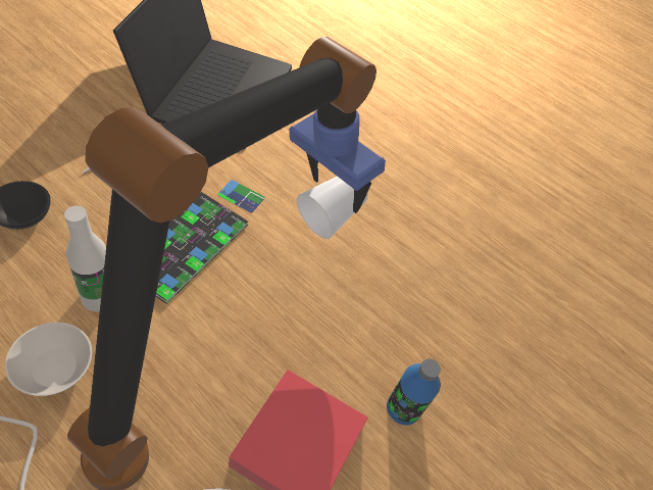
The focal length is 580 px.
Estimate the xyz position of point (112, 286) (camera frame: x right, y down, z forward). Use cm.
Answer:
(-21.2, 4.1, 57.7)

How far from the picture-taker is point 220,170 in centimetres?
126.2

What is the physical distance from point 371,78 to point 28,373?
70.0cm

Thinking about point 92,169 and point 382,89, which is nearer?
point 92,169

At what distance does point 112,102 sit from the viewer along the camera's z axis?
4.389 ft

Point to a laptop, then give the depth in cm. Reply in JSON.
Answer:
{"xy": [185, 59], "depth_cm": 141.3}

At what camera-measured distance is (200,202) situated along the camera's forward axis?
1185 mm

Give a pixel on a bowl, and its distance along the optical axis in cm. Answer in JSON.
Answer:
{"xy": [22, 204], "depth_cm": 112.4}

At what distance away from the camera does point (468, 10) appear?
6.025 ft

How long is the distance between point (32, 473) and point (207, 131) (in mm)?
622

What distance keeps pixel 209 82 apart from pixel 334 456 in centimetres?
93.9

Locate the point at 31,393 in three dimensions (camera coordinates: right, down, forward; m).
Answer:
(-0.444, 0.223, 0.876)

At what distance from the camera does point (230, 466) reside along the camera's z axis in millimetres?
889

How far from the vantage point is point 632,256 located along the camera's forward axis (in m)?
1.30

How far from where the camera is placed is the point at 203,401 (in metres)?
0.95

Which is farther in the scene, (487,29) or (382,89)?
(487,29)

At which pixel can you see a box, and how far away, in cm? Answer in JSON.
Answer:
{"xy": [297, 438], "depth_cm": 89.0}

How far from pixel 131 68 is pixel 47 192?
12.50 inches

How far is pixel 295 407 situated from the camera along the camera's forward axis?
919mm

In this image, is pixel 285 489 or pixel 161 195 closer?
pixel 161 195
